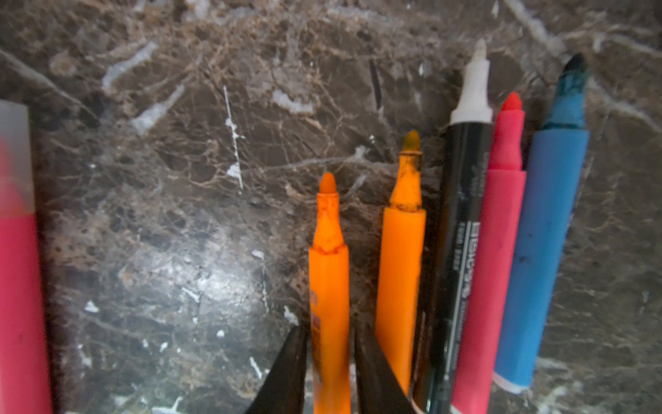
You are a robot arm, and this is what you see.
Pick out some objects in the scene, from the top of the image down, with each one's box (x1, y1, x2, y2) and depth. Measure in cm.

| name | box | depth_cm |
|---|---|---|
| blue marker | [494, 53, 589, 394] | 8.2 |
| pink marker | [451, 92, 526, 414] | 8.1 |

